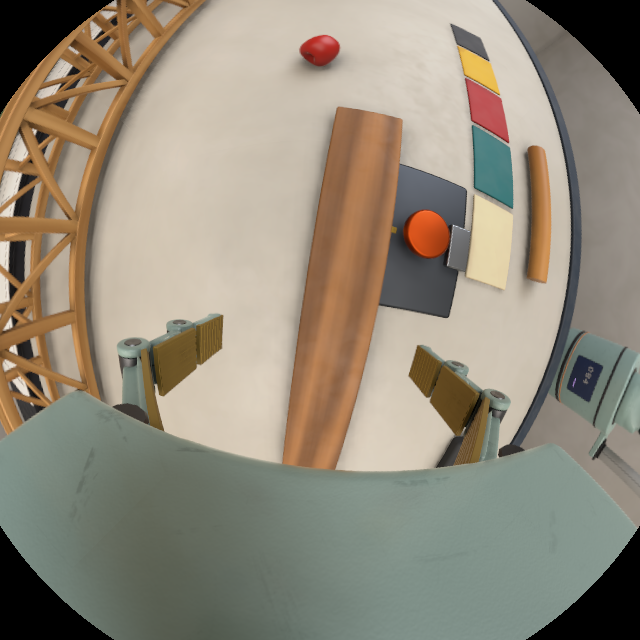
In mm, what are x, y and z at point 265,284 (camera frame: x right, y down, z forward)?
(-68, -45, 280)

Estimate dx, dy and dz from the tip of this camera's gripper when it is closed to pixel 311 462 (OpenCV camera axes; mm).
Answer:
(-13, 207, 124)

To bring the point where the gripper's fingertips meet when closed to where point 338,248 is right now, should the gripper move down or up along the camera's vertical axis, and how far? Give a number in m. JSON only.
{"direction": "up", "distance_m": 0.106}

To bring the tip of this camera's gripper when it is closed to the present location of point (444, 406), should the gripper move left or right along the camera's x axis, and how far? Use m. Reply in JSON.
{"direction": "right", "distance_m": 0.087}

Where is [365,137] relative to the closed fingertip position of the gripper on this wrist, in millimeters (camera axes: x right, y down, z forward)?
(58, -252, 20)

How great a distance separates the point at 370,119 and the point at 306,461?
0.509 metres

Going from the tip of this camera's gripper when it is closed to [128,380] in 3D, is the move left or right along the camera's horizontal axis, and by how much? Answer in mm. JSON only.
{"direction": "left", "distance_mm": 90}

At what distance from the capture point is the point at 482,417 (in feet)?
0.273

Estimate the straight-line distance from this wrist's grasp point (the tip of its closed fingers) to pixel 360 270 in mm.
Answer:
111

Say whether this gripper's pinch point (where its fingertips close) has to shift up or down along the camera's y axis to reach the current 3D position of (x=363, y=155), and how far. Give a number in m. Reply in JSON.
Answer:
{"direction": "up", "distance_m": 0.224}

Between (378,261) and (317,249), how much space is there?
7.2cm

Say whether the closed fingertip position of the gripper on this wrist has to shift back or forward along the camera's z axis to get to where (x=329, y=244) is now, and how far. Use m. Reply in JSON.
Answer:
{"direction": "forward", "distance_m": 0.054}

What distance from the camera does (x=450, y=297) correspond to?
0.283 metres

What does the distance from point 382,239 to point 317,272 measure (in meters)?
0.085

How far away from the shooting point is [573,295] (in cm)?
27.4

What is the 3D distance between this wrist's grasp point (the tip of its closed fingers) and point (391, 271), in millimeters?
146

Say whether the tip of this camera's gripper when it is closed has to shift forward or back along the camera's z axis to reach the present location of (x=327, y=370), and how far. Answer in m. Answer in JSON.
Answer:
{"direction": "forward", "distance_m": 0.087}

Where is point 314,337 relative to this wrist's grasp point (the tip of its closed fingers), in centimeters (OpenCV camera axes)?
(-0.6, -0.3, 7.8)

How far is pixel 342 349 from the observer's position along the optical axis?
278 mm

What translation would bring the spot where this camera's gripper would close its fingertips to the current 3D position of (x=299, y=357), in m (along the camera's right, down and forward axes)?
(-0.025, 0.023, 0.084)
